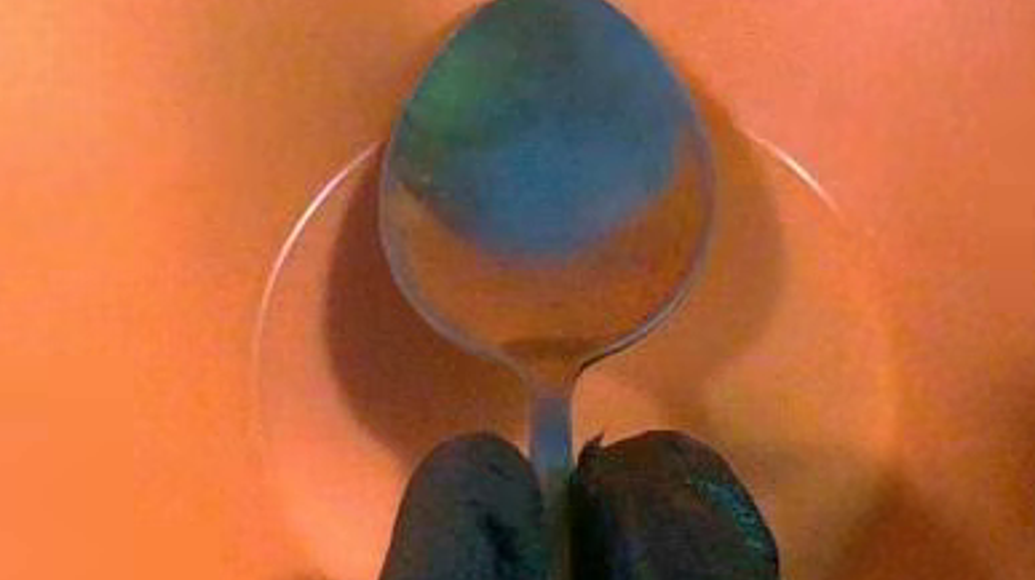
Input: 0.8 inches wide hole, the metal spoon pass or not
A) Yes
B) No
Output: B
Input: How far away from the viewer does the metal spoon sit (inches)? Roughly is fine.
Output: 5 inches.
